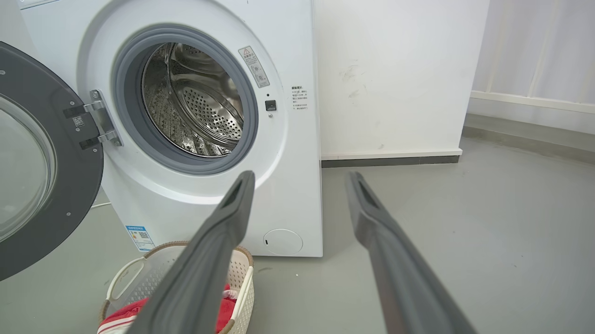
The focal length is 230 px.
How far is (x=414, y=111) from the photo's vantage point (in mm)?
1017

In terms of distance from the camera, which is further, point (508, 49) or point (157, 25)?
point (508, 49)

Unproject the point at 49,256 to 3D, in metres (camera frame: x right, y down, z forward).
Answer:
(-0.920, 0.349, 0.805)

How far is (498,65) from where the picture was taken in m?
1.264

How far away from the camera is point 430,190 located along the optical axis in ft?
3.108

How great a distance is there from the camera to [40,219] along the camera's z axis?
1.460 ft

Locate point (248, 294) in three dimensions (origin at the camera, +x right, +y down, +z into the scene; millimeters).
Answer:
(-102, 282, 491)

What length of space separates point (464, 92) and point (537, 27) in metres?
0.669

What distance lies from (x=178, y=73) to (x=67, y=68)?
369 mm

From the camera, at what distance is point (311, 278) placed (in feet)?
2.136

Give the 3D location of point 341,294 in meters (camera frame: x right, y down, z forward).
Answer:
(0.120, 0.346, 0.599)

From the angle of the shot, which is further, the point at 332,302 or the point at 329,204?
the point at 329,204

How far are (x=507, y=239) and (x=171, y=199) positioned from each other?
3.322 feet

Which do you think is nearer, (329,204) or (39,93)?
(39,93)

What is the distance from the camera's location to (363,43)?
0.919 m

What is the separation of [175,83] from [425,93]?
100.8 centimetres

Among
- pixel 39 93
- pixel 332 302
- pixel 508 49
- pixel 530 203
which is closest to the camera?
pixel 39 93

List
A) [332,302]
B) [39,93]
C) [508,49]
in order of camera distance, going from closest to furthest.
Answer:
[39,93] < [332,302] < [508,49]

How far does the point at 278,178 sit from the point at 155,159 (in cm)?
32.5

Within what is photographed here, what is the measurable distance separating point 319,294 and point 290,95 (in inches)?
20.13

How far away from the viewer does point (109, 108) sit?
53.3 cm

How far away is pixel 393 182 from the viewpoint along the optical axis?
1.029m

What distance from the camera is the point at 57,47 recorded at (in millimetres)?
458
